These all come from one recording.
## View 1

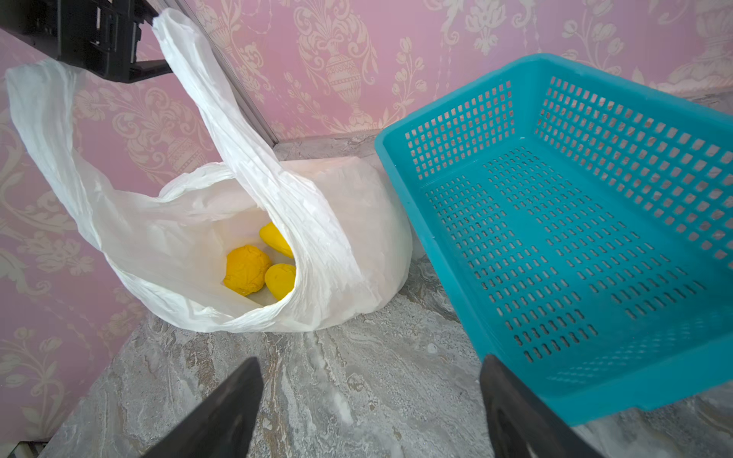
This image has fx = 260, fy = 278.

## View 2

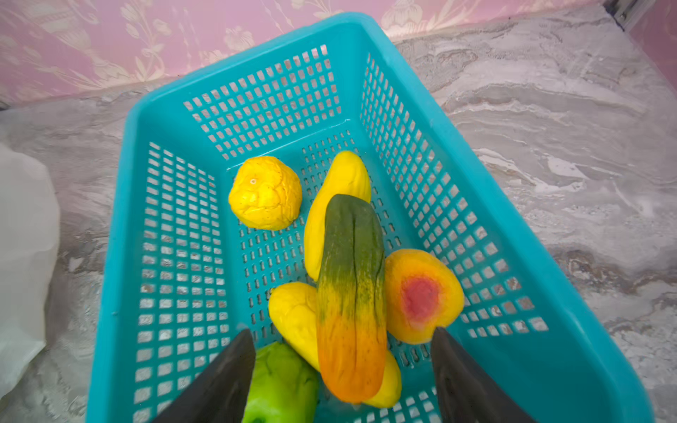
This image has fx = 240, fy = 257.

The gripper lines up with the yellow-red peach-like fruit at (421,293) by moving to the right.
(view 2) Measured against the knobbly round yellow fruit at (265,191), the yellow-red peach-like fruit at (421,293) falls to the right in the image.
